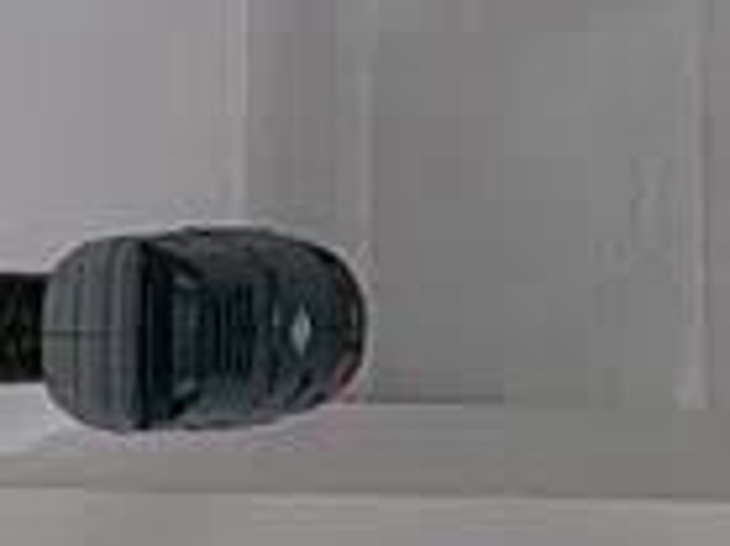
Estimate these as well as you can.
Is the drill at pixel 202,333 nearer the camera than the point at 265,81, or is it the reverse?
the drill at pixel 202,333
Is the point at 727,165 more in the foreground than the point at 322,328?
no
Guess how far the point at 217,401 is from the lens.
approximately 246 millimeters
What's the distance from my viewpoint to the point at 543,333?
approximately 985 millimeters
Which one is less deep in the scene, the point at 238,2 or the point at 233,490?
the point at 233,490
